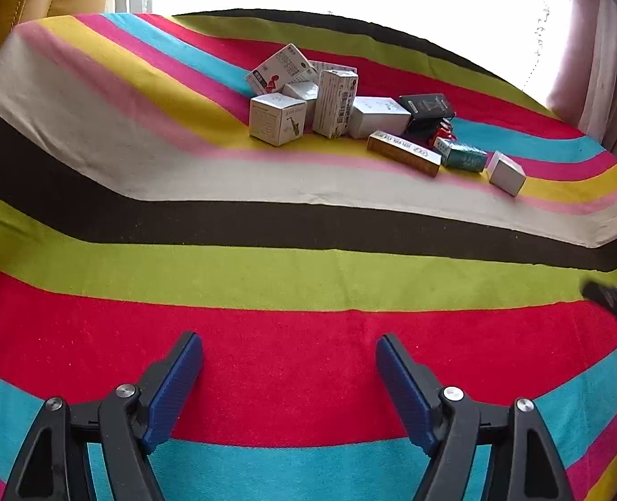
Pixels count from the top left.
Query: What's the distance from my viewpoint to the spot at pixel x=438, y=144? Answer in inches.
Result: 10.7
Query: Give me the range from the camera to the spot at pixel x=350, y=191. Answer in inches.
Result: 8.1
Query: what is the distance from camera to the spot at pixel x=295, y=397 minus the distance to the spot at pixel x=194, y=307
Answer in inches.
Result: -0.8
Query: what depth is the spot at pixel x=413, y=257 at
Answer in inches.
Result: 6.5
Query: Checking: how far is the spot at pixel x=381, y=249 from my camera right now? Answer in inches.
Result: 6.6
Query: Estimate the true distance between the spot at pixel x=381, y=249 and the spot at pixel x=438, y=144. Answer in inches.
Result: 7.5
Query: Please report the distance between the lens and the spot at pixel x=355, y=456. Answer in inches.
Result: 3.5
